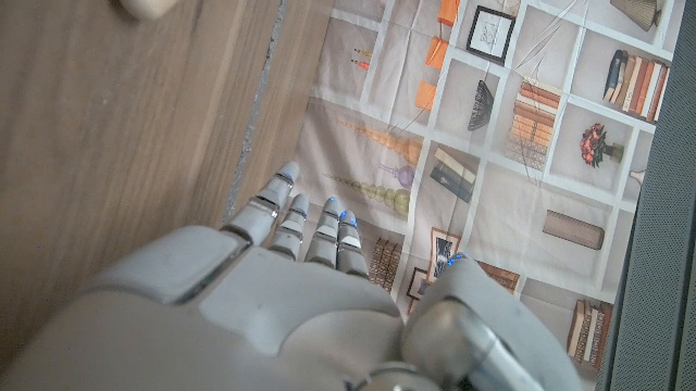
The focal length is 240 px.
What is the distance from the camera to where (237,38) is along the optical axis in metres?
0.200

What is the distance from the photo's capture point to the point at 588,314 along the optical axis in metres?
0.578

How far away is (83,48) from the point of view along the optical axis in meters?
0.095

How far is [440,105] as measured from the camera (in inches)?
21.48

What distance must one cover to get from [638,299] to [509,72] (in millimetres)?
589

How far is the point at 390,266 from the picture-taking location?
21.01 inches

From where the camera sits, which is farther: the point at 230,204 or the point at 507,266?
the point at 507,266

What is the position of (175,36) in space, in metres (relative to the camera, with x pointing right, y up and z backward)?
(-0.100, 0.088, -0.138)

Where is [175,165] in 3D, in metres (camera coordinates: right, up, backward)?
(-0.119, 0.024, -0.164)

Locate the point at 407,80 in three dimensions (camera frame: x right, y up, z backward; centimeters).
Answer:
(12.2, 25.3, -54.1)

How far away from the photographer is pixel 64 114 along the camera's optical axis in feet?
0.311

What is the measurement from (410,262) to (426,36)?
0.467m

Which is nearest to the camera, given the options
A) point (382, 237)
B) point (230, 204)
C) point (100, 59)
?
point (100, 59)

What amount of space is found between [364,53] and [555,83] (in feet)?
1.467

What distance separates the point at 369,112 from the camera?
53.2cm

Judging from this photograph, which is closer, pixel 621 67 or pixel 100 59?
pixel 100 59

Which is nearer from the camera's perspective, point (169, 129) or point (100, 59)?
point (100, 59)

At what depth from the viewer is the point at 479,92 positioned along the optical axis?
1.812 ft

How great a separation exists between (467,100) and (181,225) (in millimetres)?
582

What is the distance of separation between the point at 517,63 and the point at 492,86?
7.8 cm

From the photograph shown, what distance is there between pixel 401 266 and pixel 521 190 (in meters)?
0.322

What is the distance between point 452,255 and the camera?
0.550m

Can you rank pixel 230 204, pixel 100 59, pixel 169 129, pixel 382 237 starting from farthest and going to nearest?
pixel 382 237 → pixel 230 204 → pixel 169 129 → pixel 100 59
